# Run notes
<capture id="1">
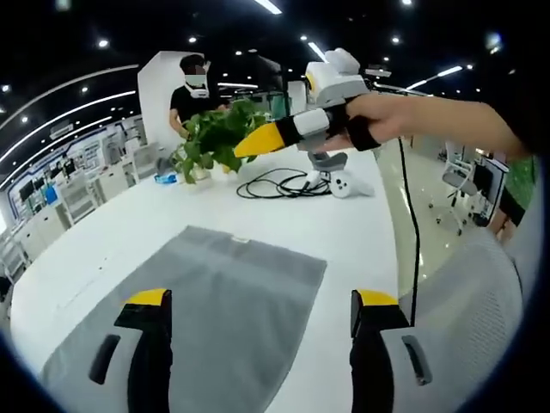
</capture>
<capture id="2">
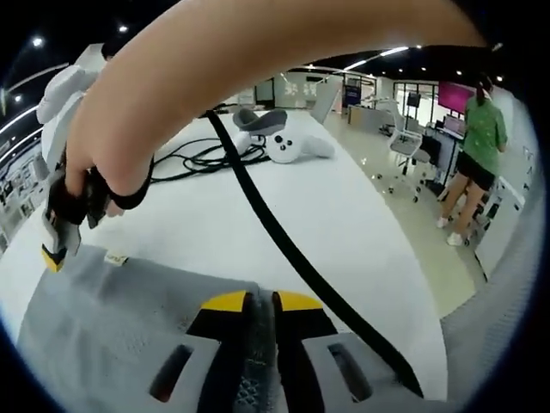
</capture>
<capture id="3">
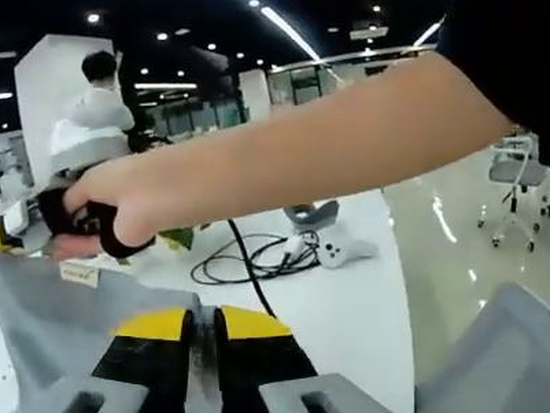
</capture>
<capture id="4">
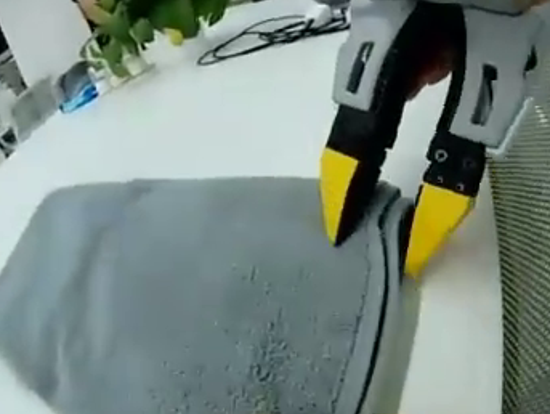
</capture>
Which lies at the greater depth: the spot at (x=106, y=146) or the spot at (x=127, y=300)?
The spot at (x=106, y=146)
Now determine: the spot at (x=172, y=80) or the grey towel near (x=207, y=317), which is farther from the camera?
The spot at (x=172, y=80)
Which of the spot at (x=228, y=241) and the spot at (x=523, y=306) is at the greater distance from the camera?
The spot at (x=228, y=241)
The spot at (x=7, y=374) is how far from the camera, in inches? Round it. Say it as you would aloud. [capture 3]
Eleven inches
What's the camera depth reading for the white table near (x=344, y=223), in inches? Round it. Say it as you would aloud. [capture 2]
Eight inches
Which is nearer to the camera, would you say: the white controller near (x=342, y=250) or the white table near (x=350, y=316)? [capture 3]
The white table
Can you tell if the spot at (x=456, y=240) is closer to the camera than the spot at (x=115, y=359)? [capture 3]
No
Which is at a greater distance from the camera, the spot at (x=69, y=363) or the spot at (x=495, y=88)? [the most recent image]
The spot at (x=69, y=363)
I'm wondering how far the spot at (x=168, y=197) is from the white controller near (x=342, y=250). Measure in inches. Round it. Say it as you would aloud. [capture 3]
Twenty inches
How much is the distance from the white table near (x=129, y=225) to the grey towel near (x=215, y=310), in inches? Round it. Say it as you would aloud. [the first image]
Eighteen inches
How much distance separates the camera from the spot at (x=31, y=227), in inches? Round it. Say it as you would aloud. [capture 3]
Seven inches
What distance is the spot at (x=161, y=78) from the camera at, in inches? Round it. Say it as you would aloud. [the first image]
Eighty-six inches
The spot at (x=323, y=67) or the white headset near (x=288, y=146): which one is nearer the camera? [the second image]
The white headset near (x=288, y=146)
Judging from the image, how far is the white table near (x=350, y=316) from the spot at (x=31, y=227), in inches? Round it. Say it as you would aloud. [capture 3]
Eighteen inches
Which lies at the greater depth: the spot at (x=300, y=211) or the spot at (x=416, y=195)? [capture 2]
The spot at (x=416, y=195)
